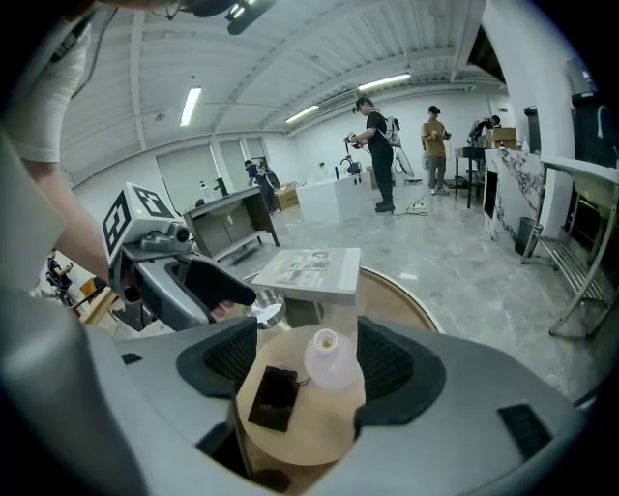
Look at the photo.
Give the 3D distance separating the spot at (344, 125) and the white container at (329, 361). about 5.76 m
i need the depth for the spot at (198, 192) about 3.47 m
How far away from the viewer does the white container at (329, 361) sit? about 0.15 m
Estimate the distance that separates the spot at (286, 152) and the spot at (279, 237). about 4.92 m
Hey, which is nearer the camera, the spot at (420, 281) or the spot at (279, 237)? the spot at (420, 281)
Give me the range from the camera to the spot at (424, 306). about 0.22 m
